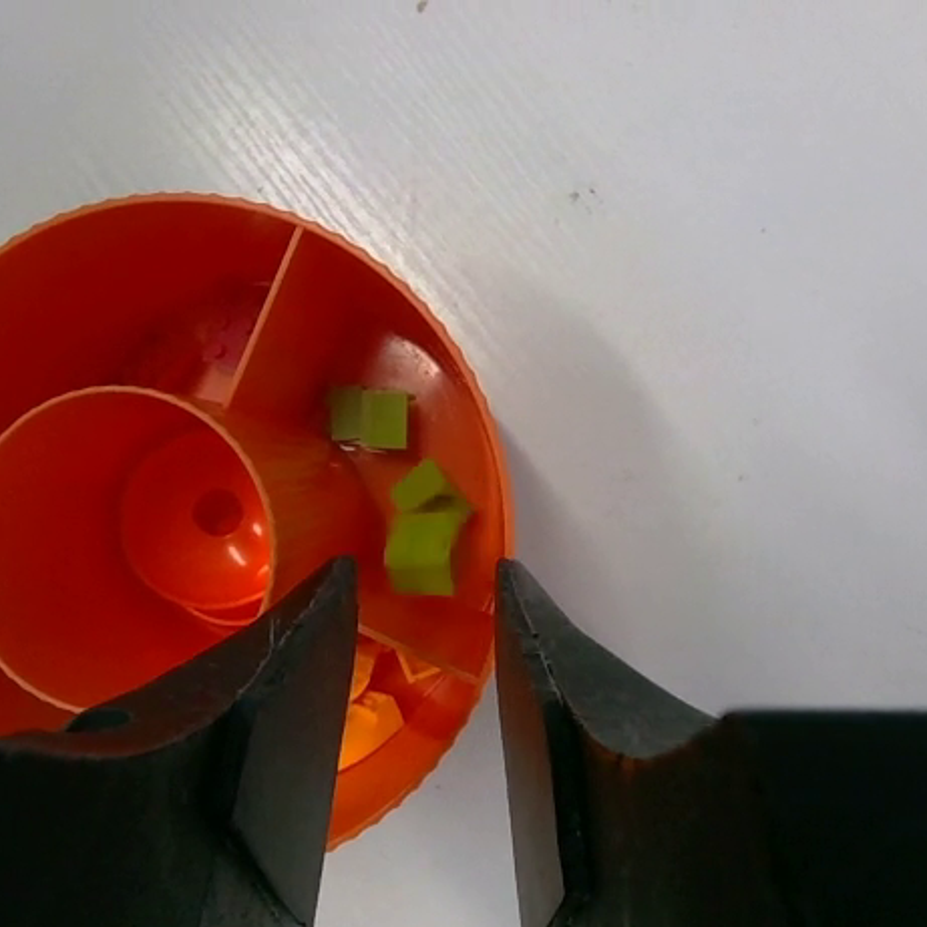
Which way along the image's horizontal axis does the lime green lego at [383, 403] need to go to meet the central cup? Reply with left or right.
Left.
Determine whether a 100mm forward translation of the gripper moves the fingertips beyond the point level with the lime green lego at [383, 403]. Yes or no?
Yes.
